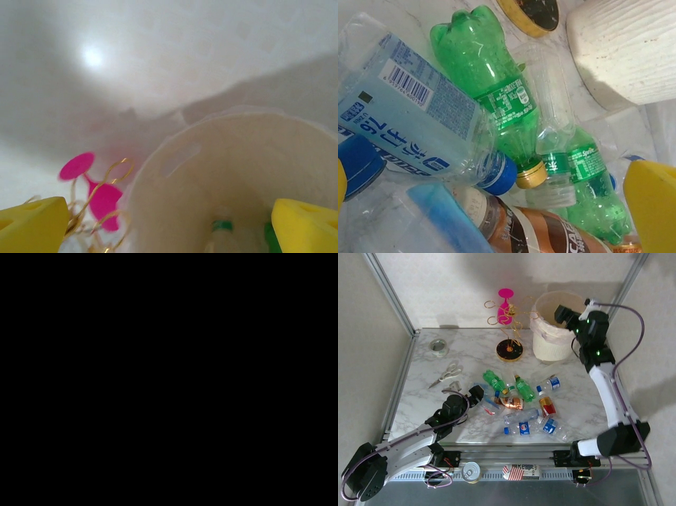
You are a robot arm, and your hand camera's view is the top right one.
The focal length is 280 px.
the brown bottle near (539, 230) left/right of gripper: right
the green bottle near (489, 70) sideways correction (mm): 3 to the right
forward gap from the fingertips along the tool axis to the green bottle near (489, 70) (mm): 131
